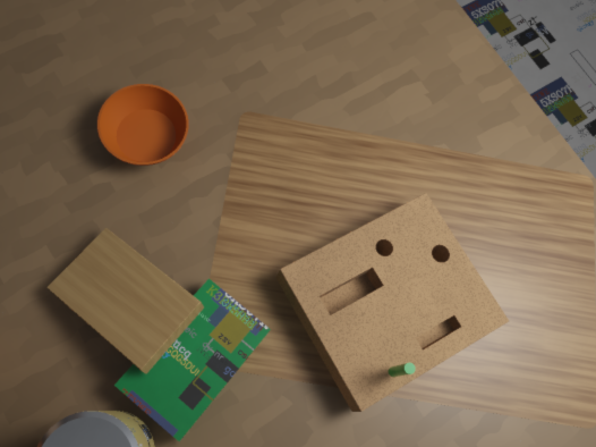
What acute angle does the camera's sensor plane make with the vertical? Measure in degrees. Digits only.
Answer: 69
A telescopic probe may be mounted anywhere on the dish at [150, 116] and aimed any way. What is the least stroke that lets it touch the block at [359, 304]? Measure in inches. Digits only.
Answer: 6
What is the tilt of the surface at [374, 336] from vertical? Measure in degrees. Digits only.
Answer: 90
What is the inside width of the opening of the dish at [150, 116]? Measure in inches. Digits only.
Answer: 3
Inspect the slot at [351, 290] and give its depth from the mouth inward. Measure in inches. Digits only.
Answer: 1
